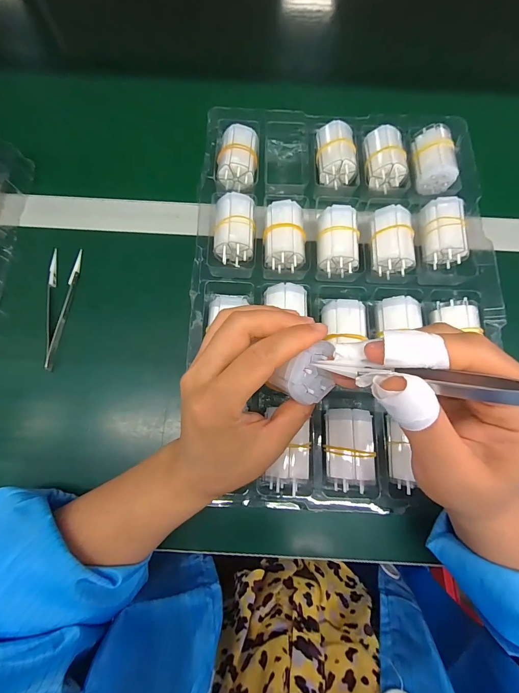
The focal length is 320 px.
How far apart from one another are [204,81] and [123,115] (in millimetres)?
339

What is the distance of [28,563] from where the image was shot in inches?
7.37

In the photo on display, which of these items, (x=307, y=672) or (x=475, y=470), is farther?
(x=307, y=672)

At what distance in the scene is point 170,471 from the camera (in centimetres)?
20.4

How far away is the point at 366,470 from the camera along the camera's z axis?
0.259m

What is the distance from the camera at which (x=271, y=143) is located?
14.81 inches

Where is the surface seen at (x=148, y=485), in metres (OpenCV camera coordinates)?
(-0.073, 0.091, 0.208)

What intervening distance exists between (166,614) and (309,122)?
1.577ft

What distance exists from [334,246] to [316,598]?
299 mm

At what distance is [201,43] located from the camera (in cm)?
112.7

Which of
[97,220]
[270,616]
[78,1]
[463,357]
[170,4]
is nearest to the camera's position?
[463,357]

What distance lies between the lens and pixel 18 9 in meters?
0.915

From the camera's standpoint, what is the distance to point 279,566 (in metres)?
0.286

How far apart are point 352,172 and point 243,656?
425mm

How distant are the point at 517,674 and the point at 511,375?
9.05 inches

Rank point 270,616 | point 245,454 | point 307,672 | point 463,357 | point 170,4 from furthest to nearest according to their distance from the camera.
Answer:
point 170,4
point 270,616
point 307,672
point 245,454
point 463,357

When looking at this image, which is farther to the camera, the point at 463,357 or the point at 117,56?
the point at 117,56

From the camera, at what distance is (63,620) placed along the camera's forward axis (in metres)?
0.192

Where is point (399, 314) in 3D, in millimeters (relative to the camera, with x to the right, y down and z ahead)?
(123, -29, 289)

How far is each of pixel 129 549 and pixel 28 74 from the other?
1.555 metres

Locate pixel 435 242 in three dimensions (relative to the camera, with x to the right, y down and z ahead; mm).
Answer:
(168, -100, 316)

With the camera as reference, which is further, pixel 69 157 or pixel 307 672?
pixel 69 157

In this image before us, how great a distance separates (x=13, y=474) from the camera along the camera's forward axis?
1.146ft
